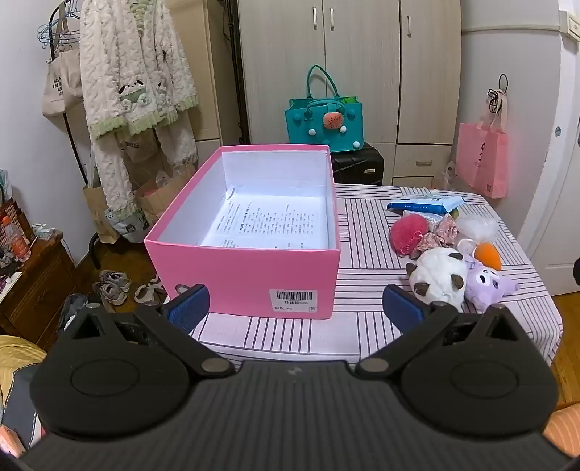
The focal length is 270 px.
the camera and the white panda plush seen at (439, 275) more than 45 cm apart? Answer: No
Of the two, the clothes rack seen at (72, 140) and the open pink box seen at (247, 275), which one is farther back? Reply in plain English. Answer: Given the clothes rack seen at (72, 140) and the open pink box seen at (247, 275), the farther one from the lens is the clothes rack.
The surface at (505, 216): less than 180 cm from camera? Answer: Yes
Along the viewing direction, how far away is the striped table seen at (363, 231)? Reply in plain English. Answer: From the viewpoint of this photo, the striped table seen at (363, 231) is 44.3 cm away.
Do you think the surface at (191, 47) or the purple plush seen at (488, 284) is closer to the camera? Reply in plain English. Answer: Between the surface at (191, 47) and the purple plush seen at (488, 284), the one more in the foreground is the purple plush seen at (488, 284).
